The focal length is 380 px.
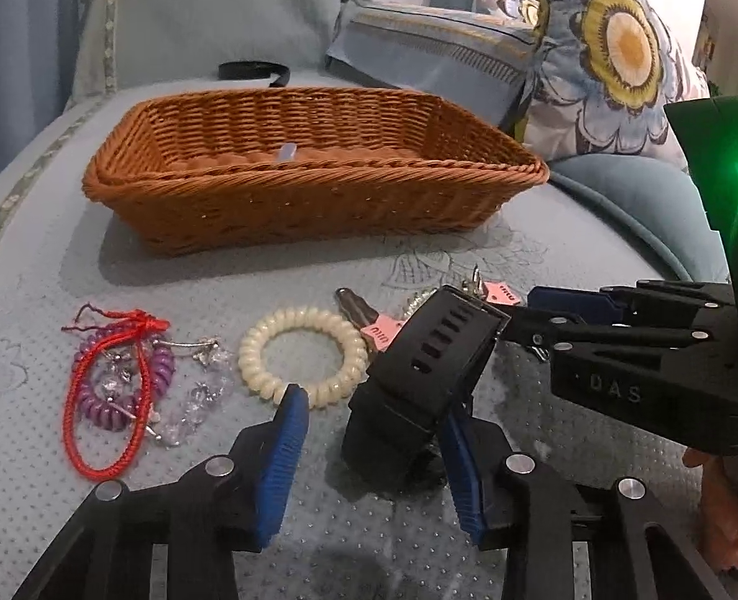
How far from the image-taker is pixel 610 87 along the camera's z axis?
0.361 m

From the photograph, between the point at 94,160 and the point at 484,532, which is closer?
the point at 484,532

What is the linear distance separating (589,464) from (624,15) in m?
0.533

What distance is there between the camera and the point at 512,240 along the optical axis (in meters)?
0.278

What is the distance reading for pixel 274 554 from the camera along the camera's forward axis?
0.104 metres

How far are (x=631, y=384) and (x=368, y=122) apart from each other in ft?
1.062

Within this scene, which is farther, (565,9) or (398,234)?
(565,9)

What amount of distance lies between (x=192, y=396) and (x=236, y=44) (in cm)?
106.0

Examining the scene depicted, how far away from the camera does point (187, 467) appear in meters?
0.121

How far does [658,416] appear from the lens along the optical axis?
0.088 meters

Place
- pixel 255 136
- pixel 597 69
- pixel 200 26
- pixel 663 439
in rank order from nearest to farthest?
pixel 663 439, pixel 255 136, pixel 597 69, pixel 200 26

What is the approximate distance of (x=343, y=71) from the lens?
0.898 m

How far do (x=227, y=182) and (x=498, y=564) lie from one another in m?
0.192

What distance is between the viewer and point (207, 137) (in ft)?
0.965

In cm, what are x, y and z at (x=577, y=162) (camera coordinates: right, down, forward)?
(27.0, -17.8, 42.0)

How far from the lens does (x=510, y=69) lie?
47.4cm

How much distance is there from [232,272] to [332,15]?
3.534 feet

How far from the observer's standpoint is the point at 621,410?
3.89 inches

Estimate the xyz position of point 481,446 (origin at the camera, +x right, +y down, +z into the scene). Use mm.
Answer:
(27, 35, 85)

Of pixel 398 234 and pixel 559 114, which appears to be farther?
pixel 559 114

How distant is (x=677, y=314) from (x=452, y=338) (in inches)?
4.92

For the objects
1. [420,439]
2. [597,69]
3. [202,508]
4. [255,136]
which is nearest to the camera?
[202,508]

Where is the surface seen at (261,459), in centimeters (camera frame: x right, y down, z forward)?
(-2.5, 3.7, 8.2)
